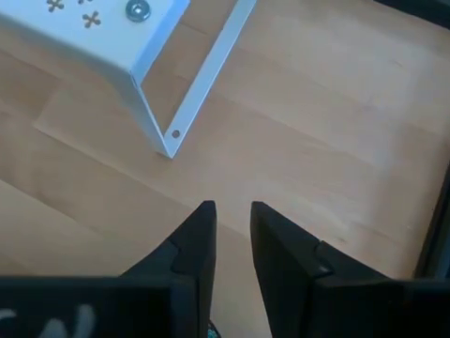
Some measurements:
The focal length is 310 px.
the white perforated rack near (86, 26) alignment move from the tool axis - 55 mm left, then 66 mm up
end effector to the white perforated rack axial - 30 mm
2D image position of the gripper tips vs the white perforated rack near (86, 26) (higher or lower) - lower
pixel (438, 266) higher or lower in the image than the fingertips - lower
